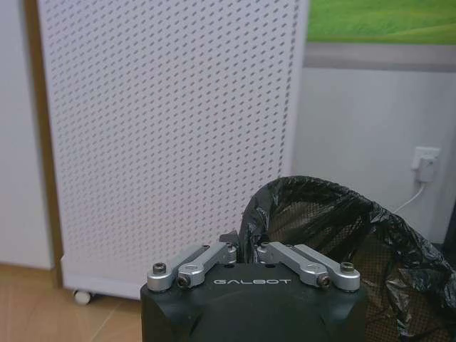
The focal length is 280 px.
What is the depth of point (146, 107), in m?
0.591
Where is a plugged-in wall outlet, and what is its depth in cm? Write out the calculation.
Pixel: (428, 153)
Edges: (413, 158), (437, 158)
Size in pixels = 437 − 413 = 24 px
Physical size ≈ 8.3 cm
Depth = focal length × physical size ÷ size in pixels = 280 × 8.3 ÷ 24 = 96.8 cm
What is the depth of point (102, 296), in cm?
78.9
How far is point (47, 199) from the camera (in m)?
0.724
